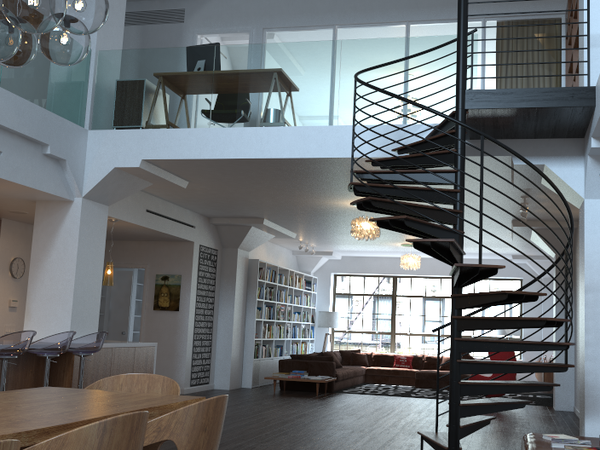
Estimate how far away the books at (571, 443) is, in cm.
488.7
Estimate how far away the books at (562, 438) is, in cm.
520.6
